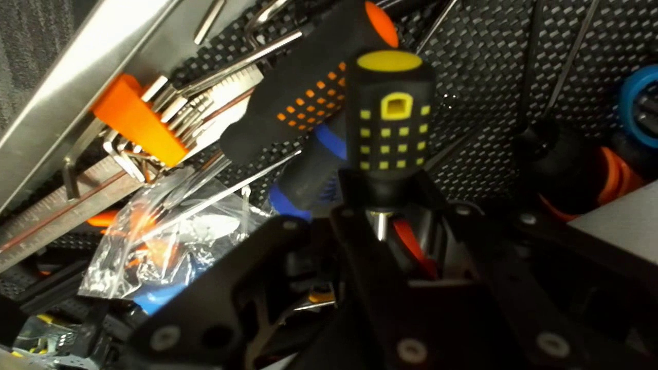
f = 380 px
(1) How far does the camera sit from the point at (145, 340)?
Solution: It's 7.7 cm away.
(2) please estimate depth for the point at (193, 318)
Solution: It's 8.2 cm away.
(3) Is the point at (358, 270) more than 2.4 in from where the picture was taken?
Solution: Yes
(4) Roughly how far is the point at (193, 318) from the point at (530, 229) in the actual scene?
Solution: About 9.4 cm.
